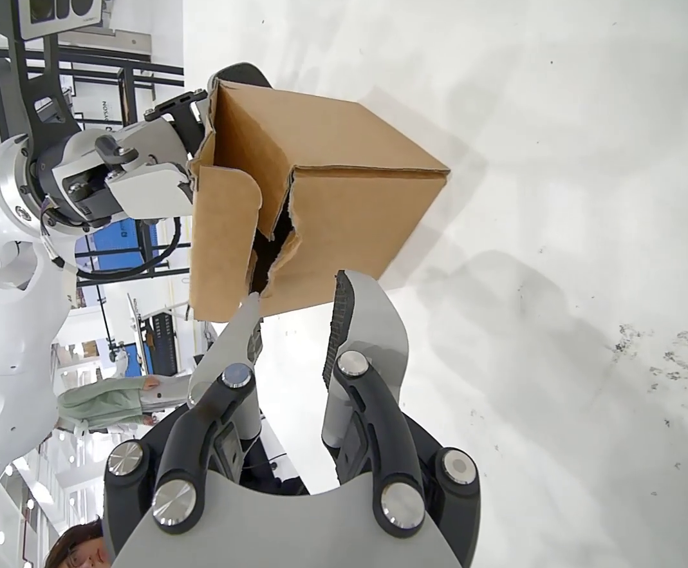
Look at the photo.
**Depth estimate for point 304,409, please. A rough figure will do.**
0.30 m.

**How far back from the lens is point 623,422? A rough figure will do.**
0.11 m.

**From the camera's point of view, is point 614,358 or point 347,382 farther away?**
Point 614,358.

**How far away from the viewer does point 541,339 sit? A rough figure will do.**
0.12 m.

**What's the camera's distance to point 464,437? A rough figure will do.**
0.16 m.

**Need depth of point 446,392 from the camera. A rough figure will do.**
0.16 m.

